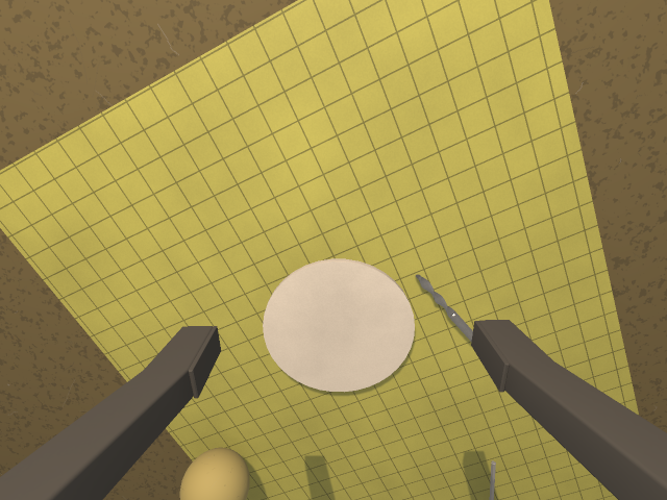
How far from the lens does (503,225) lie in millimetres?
183

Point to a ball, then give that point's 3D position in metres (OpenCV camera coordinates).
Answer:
(216, 477), at (-0.071, 0.138, 0.209)

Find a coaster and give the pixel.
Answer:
[339,325]

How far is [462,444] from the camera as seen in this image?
0.237 m

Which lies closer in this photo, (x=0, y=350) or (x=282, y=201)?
(x=282, y=201)

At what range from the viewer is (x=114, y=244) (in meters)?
0.190

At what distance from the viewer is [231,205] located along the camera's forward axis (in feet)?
0.596

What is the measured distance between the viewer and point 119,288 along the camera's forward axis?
0.655 feet

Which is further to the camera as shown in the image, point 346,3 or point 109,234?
point 109,234

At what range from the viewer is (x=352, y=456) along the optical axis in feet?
0.795

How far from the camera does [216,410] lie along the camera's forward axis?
23.0 centimetres

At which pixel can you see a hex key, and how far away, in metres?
(492, 480), 0.244 metres

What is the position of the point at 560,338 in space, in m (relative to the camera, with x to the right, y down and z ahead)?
(0.135, 0.053, 0.206)

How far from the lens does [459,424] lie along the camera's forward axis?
0.757 feet

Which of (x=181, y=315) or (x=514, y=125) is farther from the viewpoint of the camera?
(x=181, y=315)

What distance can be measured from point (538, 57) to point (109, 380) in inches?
11.87

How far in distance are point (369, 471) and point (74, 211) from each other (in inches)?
9.85

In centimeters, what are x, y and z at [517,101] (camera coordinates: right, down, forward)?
(8.6, -7.0, 16.2)

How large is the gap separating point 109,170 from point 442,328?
0.660 feet

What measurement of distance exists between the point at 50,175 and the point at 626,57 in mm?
284
